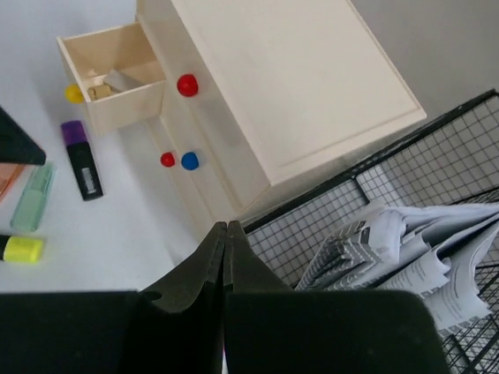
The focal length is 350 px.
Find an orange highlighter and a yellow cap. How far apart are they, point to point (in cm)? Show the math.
Orange highlighter: pixel (4, 173), depth: about 39.8 cm
Yellow cap: pixel (22, 250), depth: about 37.4 cm
Gap across the image: about 9.1 cm
Depth gap = 39.8 - 37.4 = 2.4 cm
Straight-line distance = sqrt(gap across the image^2 + depth gap^2) = sqrt(9.1^2 + 2.4^2) = 9.4 cm
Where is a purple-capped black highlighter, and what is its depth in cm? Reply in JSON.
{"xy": [79, 151], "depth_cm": 42.8}
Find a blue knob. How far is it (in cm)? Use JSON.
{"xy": [189, 160], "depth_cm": 34.8}
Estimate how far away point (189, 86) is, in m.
0.283
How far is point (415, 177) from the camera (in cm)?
54.7
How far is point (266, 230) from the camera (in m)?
0.481
